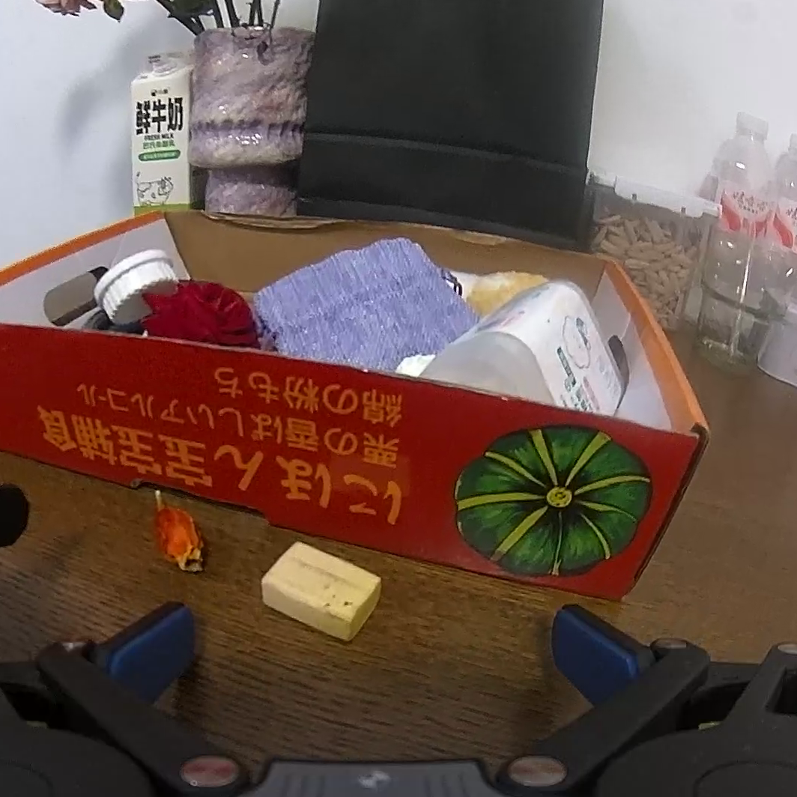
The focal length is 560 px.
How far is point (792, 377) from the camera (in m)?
0.38
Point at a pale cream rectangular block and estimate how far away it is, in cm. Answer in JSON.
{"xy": [320, 592], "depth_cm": 16.3}
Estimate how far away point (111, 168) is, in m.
0.64
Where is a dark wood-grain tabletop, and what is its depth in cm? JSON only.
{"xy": [787, 520], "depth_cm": 22.5}
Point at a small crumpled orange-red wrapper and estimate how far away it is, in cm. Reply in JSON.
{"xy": [178, 535], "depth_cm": 17.8}
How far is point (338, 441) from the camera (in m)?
0.17
